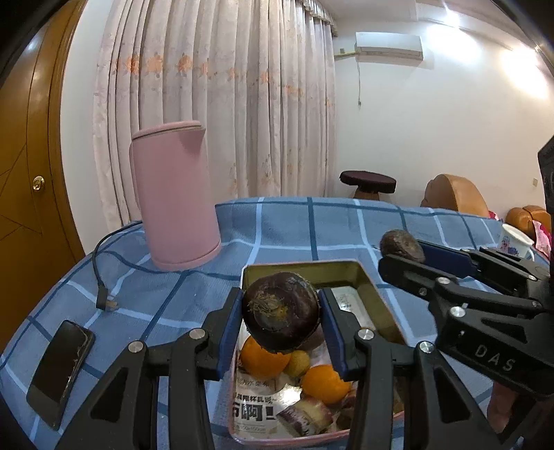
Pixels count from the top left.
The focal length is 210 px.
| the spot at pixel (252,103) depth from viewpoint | 1210 millimeters |
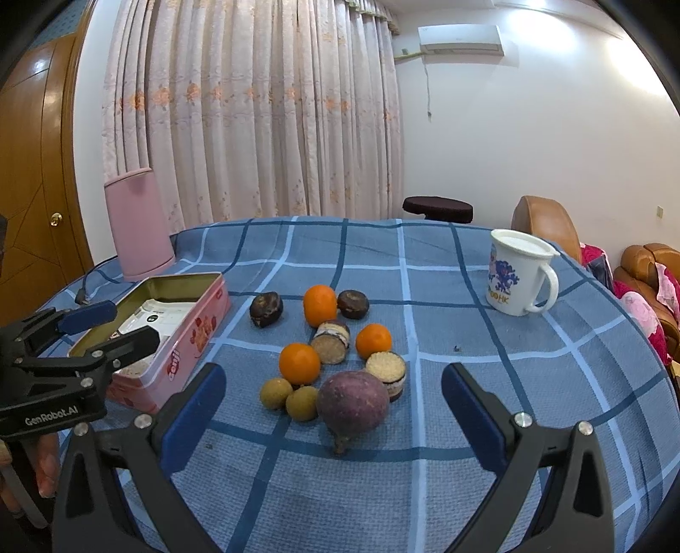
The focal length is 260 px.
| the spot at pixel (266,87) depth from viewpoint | 1096 millimeters |
